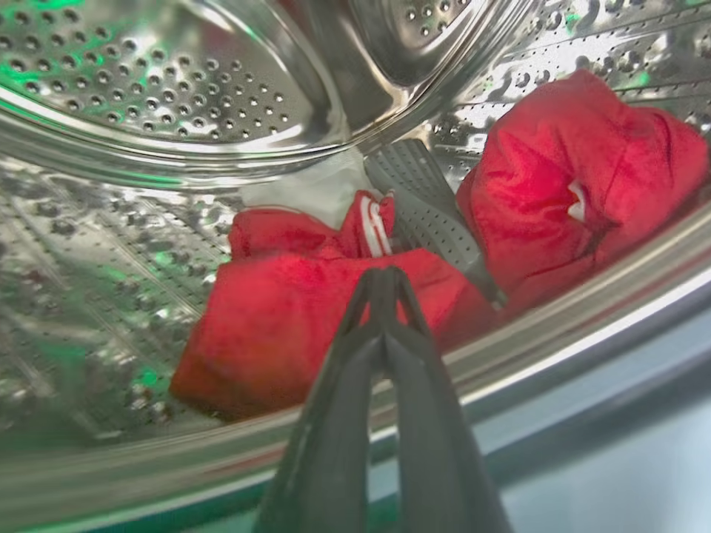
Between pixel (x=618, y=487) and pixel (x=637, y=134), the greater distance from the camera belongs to pixel (x=637, y=134).
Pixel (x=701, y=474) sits 10 centimeters from the camera.
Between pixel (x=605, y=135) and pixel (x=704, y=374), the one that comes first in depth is pixel (x=704, y=374).
